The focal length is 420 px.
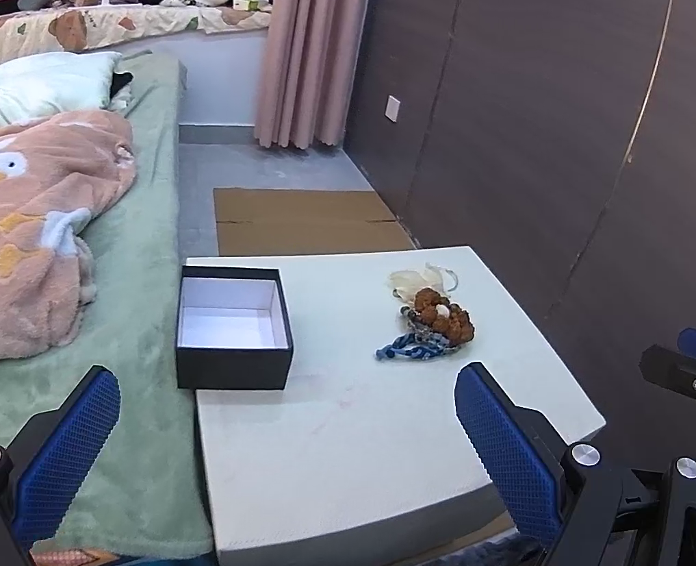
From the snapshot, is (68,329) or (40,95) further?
(40,95)

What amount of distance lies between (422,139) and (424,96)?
0.509 ft

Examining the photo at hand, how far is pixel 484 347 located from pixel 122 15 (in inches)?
72.30

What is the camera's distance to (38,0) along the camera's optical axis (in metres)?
1.393

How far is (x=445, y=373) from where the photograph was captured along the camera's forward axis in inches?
18.39

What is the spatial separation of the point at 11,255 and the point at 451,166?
1221 mm

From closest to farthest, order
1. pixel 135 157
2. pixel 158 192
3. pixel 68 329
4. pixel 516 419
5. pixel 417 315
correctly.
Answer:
pixel 516 419
pixel 68 329
pixel 417 315
pixel 158 192
pixel 135 157

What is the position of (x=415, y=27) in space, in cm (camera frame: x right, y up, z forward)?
(28.5, 93.7, 135.1)

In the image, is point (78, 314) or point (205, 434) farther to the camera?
point (78, 314)

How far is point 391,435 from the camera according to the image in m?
0.388

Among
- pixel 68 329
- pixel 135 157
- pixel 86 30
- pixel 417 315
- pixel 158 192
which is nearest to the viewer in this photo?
pixel 68 329

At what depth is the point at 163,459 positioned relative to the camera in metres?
0.315

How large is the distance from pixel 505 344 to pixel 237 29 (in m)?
1.714

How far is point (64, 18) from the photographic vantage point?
4.031ft

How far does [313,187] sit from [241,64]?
26.66 inches

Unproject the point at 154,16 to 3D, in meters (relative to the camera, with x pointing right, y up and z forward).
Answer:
(-0.795, 1.137, 1.395)

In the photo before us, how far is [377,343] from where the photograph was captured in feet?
1.586

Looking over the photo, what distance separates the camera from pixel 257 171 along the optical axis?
174.2cm

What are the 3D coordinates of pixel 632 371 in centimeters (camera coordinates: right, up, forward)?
(59.8, -19.3, 71.9)

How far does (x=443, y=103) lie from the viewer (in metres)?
1.281

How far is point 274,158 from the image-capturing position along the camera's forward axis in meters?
1.869

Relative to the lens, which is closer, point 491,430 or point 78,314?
point 491,430

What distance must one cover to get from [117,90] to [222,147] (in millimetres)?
989
